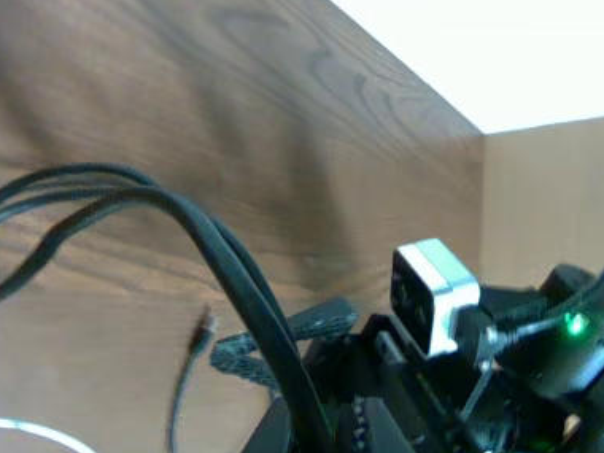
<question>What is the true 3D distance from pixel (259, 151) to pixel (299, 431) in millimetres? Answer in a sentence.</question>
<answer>I'd say 444 millimetres.</answer>
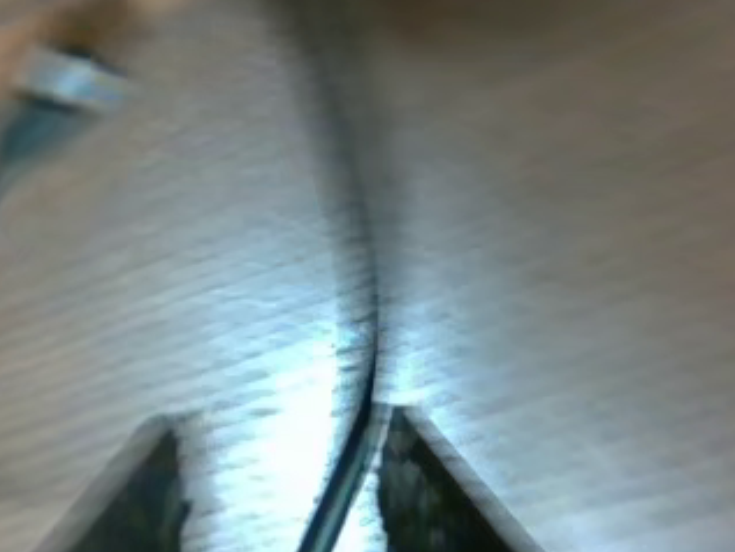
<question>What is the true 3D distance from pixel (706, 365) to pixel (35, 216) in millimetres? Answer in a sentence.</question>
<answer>I'd say 157 millimetres.</answer>
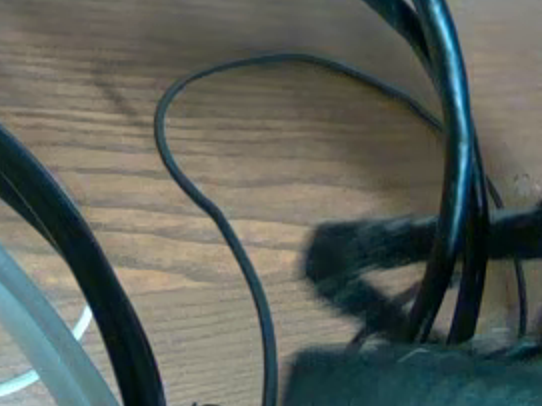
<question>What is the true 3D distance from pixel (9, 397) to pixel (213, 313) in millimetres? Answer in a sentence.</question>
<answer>I'd say 113 millimetres.</answer>
